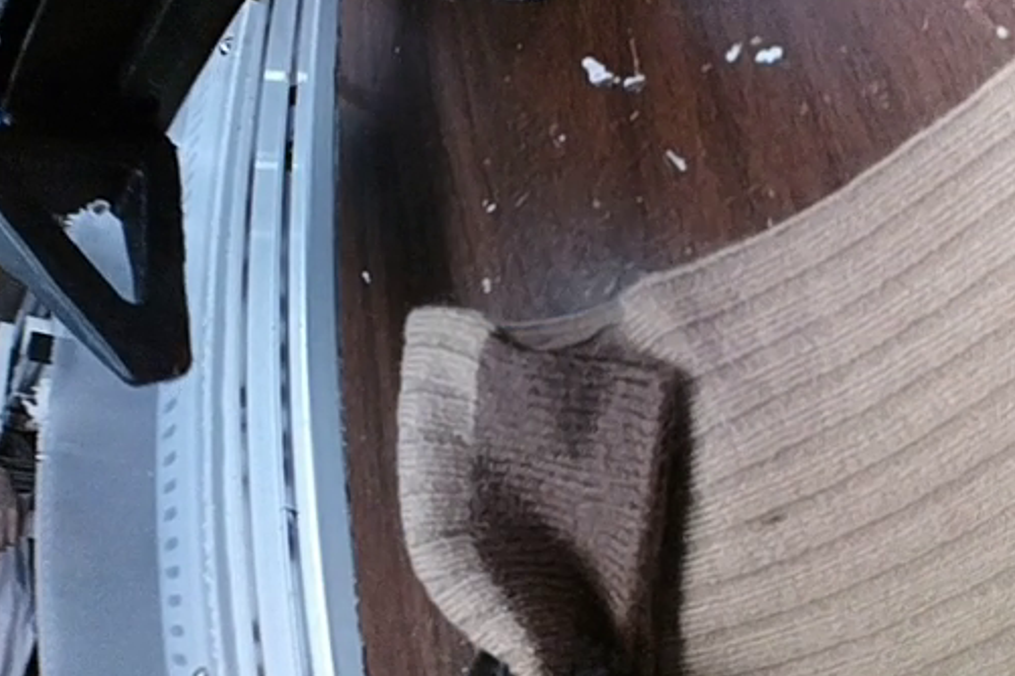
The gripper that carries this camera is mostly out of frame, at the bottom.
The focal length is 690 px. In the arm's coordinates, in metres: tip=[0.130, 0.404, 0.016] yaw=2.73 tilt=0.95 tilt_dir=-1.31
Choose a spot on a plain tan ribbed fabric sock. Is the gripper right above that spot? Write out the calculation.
Plain tan ribbed fabric sock: pixel (926, 598)
Spot straight below the gripper: (594, 661)
Error right in the picture ≈ 0.052 m
Error up in the picture ≈ 0.011 m
Picture right, in the arm's axes = (cos(yaw), sin(yaw)) = (cos(2.73), sin(2.73)) = (-0.916, 0.400)
Picture up, in the arm's axes = (-sin(yaw), cos(yaw)) = (-0.400, -0.916)
Move = error right × picture right + error up × picture up = 0.052 × (-0.916, 0.400) + 0.011 × (-0.400, -0.916) = (-0.052, 0.011) m
Target = tip + move = (0.130, 0.404) + (-0.052, 0.011) = (0.078, 0.415) m
Distance to move = √((-0.052)² + 0.011²) = 0.053 m
Lined up (within 0.02 m)? 0.053 ≥ 0.02, so no
